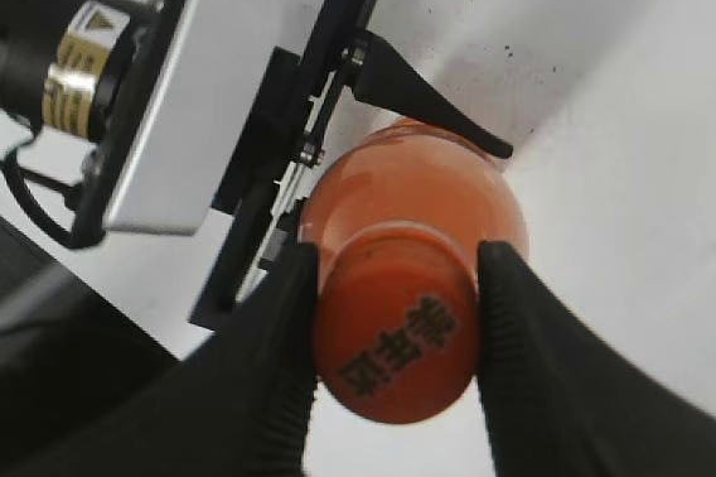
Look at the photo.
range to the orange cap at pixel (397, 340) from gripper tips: 1.9 cm
